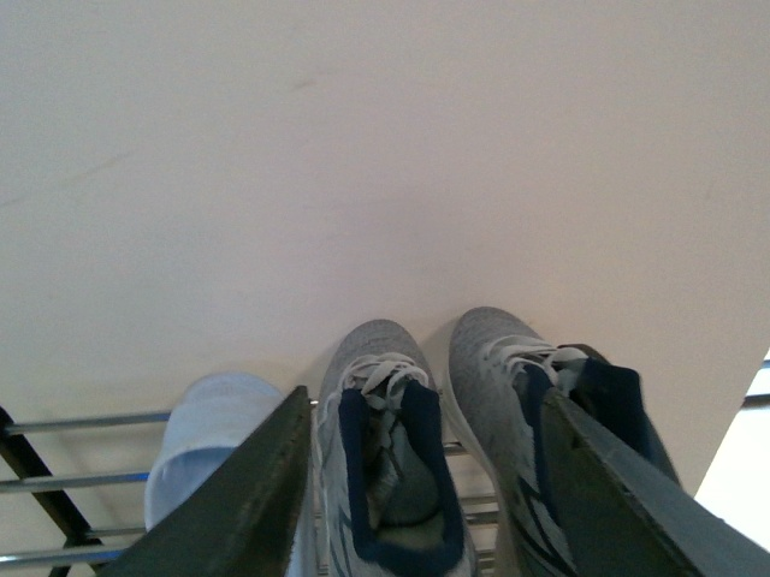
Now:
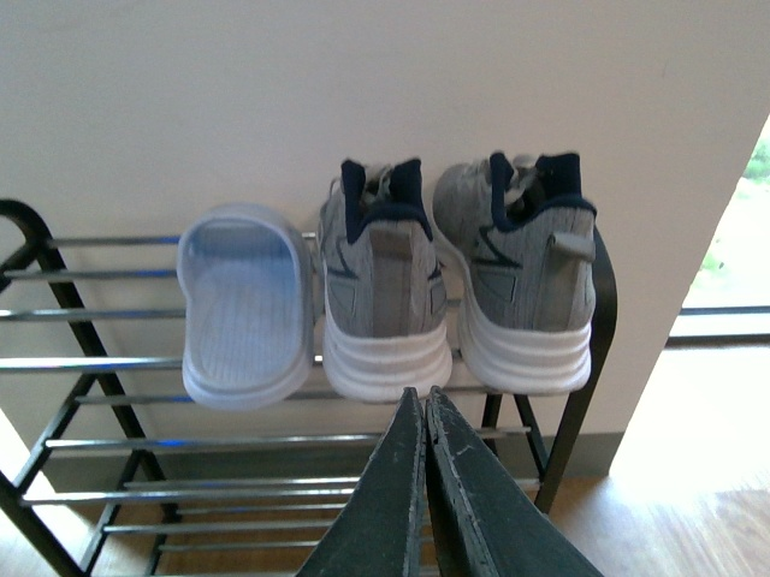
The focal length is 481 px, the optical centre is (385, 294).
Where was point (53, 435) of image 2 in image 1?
out of view
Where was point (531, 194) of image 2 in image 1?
[586, 391]
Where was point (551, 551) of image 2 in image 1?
on the gripper
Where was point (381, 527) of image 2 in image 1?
on the gripper
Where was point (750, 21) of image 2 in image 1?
out of view
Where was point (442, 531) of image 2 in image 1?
on the gripper
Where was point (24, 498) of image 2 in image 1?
out of view
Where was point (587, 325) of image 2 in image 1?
out of view
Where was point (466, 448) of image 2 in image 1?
on the gripper
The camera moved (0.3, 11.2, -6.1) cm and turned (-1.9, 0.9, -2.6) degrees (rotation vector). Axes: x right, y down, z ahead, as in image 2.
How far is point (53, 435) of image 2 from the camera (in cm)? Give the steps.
In image 1: out of view, so can't triangulate
Depth ~ 50.6 cm
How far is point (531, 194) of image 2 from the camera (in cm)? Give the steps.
In image 1: (586, 391)
Lens distortion: small
With the camera's turn undone = (586, 391) rotated by (1.9, -0.9, 2.6) degrees = (572, 383)
Shift in y = 383 - 194 = 189 px
Pixels from centre = 383 - 294 = 89 px
Depth = (focal length * move down - pixels from centre * move ahead) / shift = (481 * 11.2 - 89 * (-6.1)) / 189 = (5387.2 - (-542.9)) / 189 = 5930.1 / 189 = 31.4 cm
